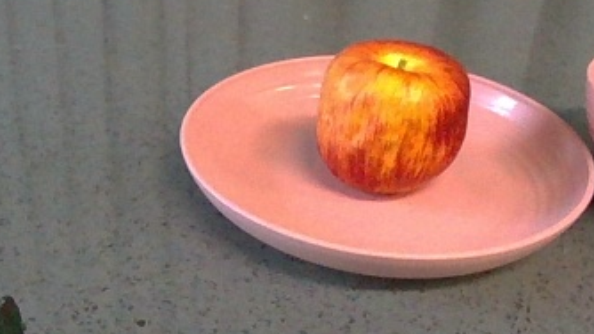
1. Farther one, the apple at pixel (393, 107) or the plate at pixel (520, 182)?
My answer is the plate.
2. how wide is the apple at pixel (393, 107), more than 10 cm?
No
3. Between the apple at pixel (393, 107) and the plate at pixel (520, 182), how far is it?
Around 91 mm, point to point.
